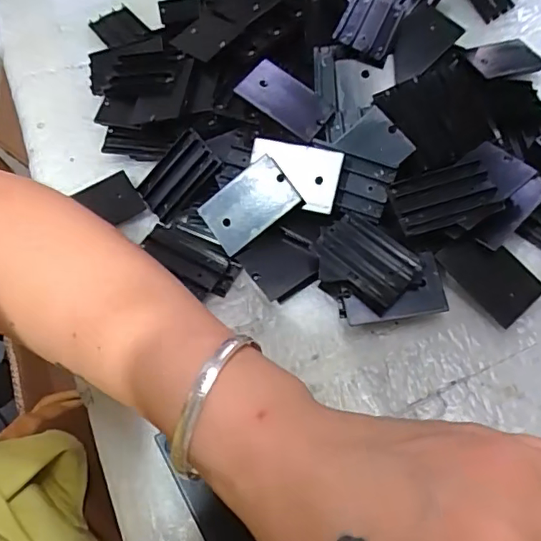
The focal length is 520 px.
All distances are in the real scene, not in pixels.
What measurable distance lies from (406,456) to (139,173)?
0.27m

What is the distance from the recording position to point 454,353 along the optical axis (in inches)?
11.21

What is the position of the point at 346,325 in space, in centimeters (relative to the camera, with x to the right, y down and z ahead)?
(4.3, 3.1, 29.6)

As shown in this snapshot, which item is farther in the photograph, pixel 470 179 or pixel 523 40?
pixel 523 40

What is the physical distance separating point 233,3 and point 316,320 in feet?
0.78

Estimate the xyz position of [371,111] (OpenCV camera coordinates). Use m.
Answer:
(0.061, -0.096, 0.315)

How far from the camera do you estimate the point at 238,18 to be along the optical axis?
351mm

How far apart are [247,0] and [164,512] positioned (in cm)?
33.4

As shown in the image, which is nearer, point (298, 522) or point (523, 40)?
point (298, 522)

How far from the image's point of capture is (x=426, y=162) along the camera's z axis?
317 millimetres

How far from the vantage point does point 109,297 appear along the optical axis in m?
0.21

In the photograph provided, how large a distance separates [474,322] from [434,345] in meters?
0.03

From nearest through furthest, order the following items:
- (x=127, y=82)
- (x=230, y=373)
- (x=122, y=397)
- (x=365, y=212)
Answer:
(x=230, y=373) → (x=122, y=397) → (x=365, y=212) → (x=127, y=82)

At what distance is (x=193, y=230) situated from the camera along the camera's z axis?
32.9 cm

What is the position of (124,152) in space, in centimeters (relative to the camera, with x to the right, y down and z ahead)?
(-9.9, -8.0, 35.6)

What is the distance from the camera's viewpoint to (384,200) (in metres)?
0.30

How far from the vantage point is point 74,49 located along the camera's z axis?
420 mm

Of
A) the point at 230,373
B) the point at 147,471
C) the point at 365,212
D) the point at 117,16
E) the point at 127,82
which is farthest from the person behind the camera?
the point at 117,16

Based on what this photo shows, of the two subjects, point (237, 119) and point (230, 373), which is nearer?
point (230, 373)

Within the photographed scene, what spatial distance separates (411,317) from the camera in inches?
11.38

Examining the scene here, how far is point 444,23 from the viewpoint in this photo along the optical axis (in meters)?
0.33

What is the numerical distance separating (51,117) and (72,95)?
0.076 ft

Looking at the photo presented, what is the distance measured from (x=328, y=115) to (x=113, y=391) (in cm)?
20.7
